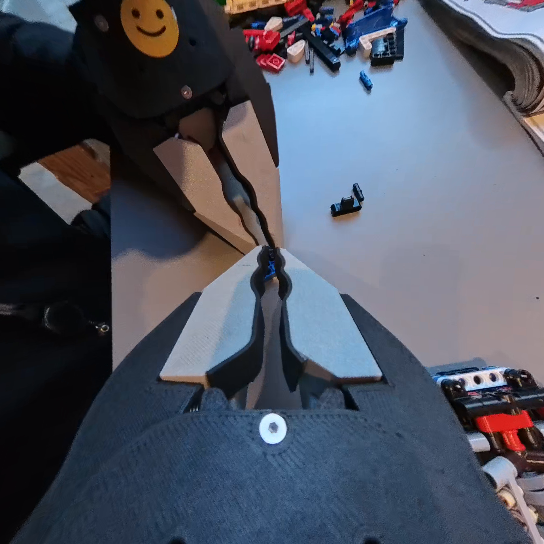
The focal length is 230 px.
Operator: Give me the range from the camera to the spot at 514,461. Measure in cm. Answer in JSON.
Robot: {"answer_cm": 10.1}
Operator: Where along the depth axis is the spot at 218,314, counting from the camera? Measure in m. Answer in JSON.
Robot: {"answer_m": 0.085}
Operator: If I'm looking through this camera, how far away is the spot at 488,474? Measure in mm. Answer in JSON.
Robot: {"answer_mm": 94}
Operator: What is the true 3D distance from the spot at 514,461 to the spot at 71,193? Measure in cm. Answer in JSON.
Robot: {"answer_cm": 176.6}
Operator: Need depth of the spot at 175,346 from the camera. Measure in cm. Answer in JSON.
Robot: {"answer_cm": 7.3}
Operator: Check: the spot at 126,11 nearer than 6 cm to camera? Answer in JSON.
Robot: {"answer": false}
